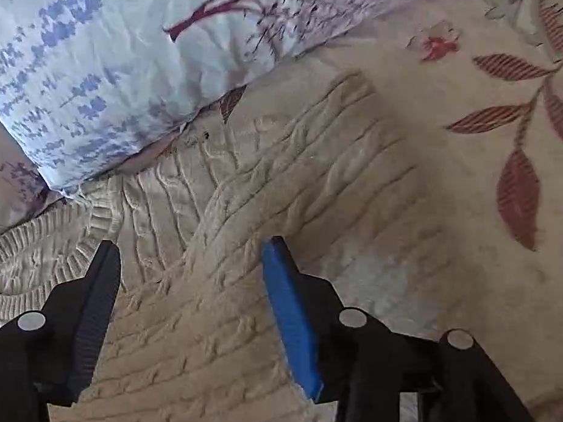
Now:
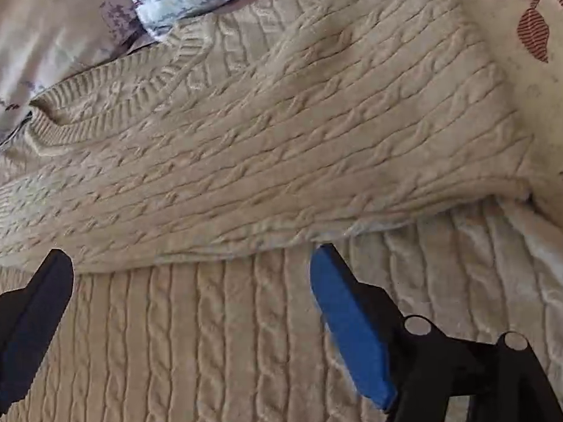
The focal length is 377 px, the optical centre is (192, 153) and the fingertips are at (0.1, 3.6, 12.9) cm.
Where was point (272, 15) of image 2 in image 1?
[181, 188]
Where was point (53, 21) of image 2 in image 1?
out of view
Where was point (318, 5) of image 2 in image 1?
[232, 180]
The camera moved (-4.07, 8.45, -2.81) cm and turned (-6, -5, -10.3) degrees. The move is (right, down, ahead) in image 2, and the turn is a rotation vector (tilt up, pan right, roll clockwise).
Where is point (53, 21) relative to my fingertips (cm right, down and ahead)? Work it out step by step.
Match in image 1: out of view, so can't triangulate
Depth by eye ≈ 29.1 cm
Right of the camera ≈ -11.9 cm
Down from the camera ≈ -11.2 cm
From the fingertips = (right, down, depth) - fingertips = (-11.9, -11.2, 29.1) - (0.1, 3.6, 12.9) = (-12.0, -14.8, 16.2) cm
Would closing now pinch that exact spot? no
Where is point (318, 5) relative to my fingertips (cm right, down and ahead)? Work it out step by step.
Match in image 1: (232, 180)
Lens distortion: too large to triangulate
Depth by eye ≈ 18.7 cm
Right of the camera ≈ 6.9 cm
Down from the camera ≈ -8.1 cm
From the fingertips = (right, down, depth) - fingertips = (6.9, -8.1, 18.7) - (0.1, 3.6, 12.9) = (6.8, -11.7, 5.8) cm
Would closing now pinch that exact spot? no
